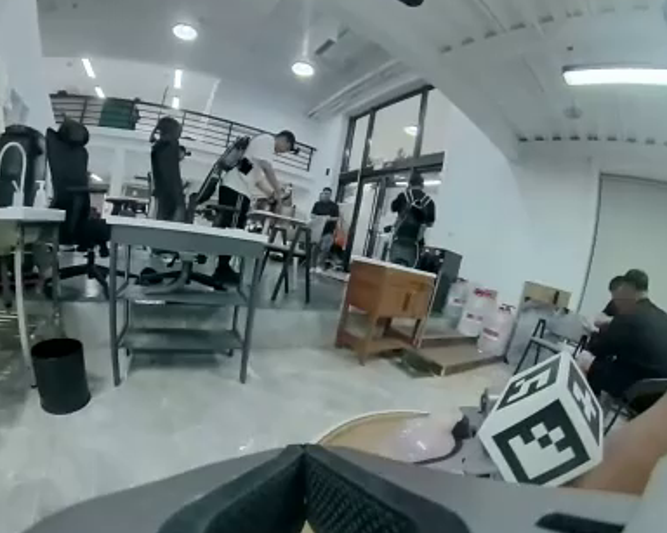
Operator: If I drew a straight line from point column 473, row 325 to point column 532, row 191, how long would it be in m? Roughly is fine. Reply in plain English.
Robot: approx 2.0 meters
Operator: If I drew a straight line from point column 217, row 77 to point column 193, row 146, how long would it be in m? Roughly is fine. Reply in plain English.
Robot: approx 2.1 meters
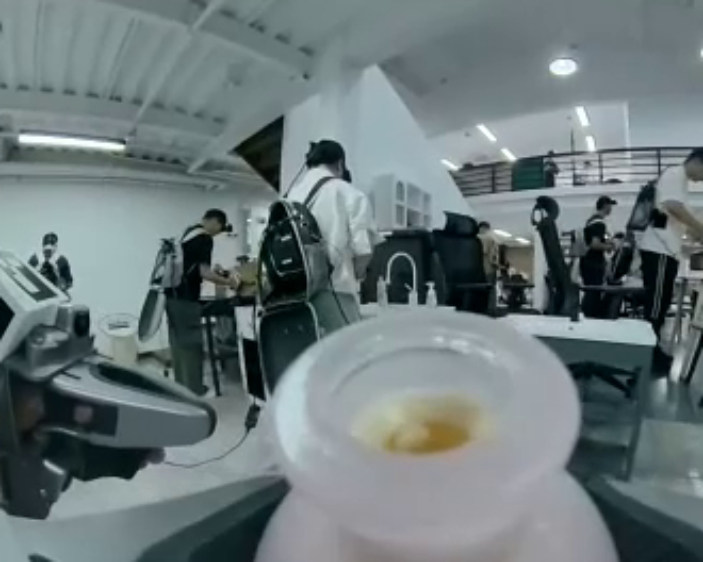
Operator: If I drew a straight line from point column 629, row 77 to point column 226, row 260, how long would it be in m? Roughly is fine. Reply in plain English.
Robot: approx 8.3 meters
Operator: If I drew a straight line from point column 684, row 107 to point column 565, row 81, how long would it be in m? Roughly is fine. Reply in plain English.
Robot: approx 2.6 meters
